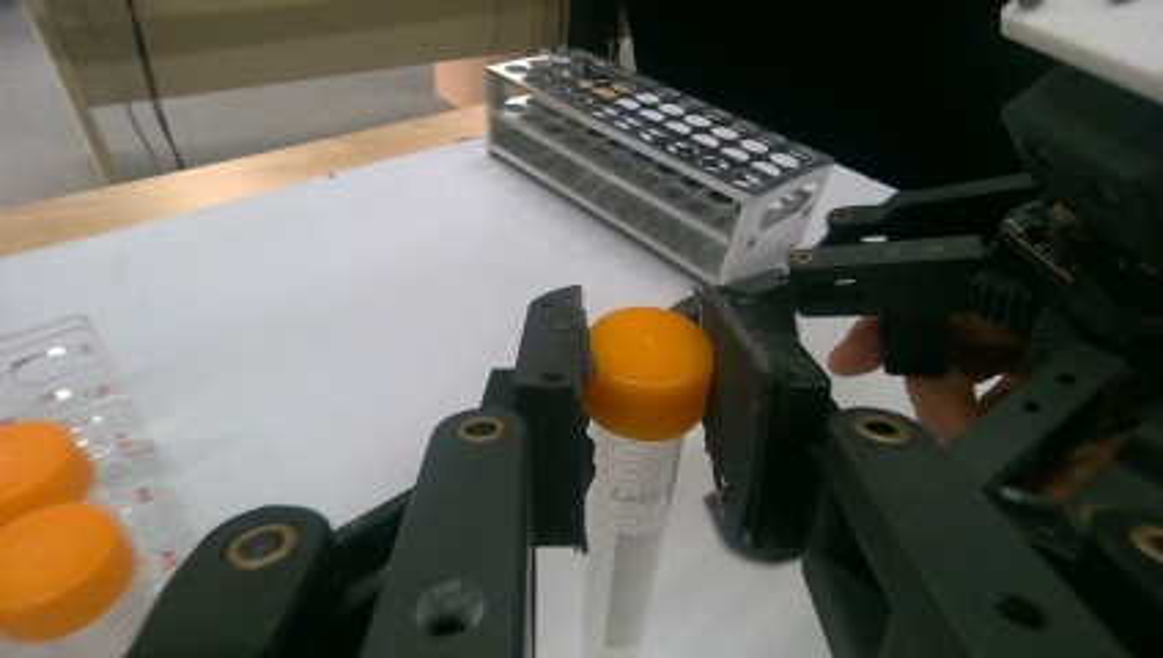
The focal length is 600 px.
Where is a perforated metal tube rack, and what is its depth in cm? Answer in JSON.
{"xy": [703, 185], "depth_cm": 37.1}
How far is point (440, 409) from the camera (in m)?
0.291
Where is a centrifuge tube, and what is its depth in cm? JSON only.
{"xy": [648, 387], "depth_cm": 9.8}
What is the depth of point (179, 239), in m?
0.368
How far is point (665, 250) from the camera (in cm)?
39.5
